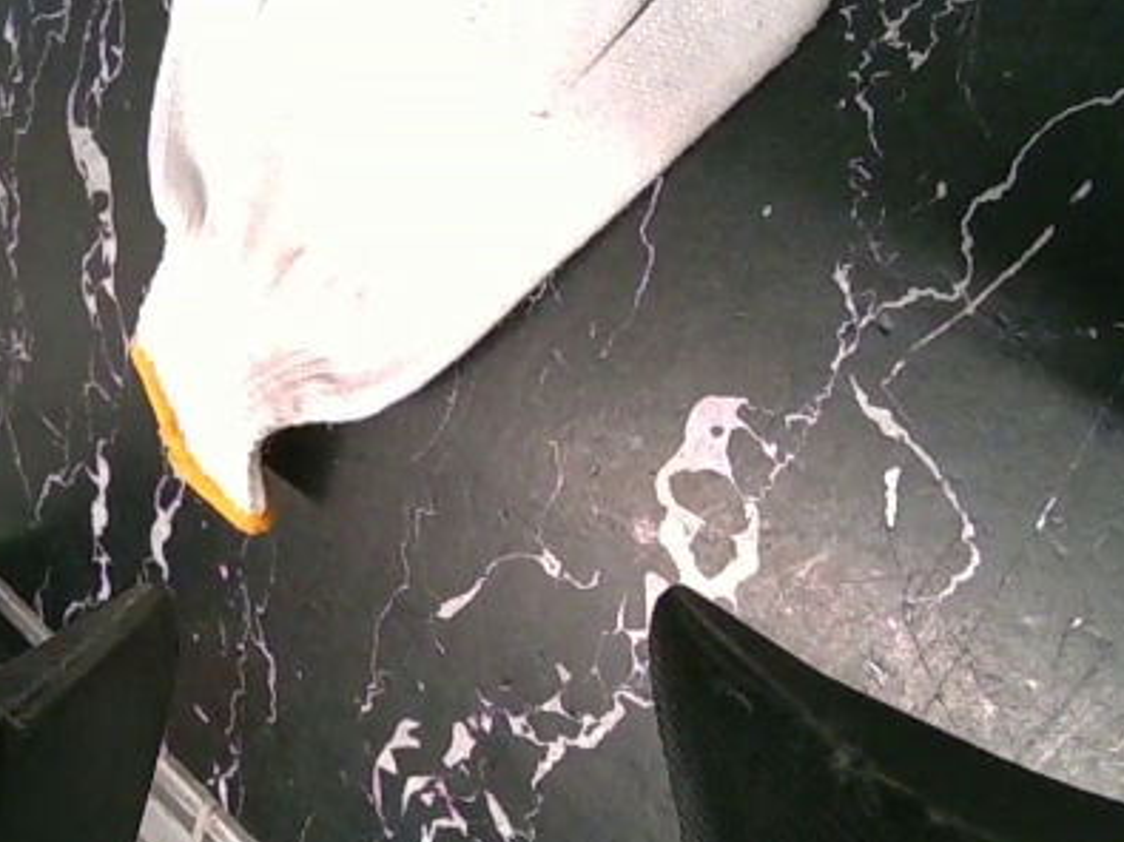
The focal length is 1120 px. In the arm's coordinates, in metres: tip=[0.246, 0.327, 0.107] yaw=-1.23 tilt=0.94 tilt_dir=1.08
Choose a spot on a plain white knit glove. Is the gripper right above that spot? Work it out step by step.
Plain white knit glove: at (408, 109)
Spot straight below the gripper: (737, 493)
Gap right in the picture ≈ -0.078 m
Gap up in the picture ≈ 0.074 m
Picture right, in the arm's axes = (cos(yaw), sin(yaw)) = (cos(-1.23), sin(-1.23)) = (0.334, -0.942)
Picture up, in the arm's axes = (-sin(yaw), cos(yaw)) = (0.942, 0.334)
Move = gap right × picture right + gap up × picture up = -0.078 × (0.334, -0.942) + 0.074 × (0.942, 0.334) = (0.044, 0.098) m
Goal = tip + move = (0.246, 0.327) + (0.044, 0.098) = (0.290, 0.425) m
Length of the move = √(0.044² + 0.098²) = 0.107 m
Lined up (within 0.02 m)? 0.107 ≥ 0.02, so no
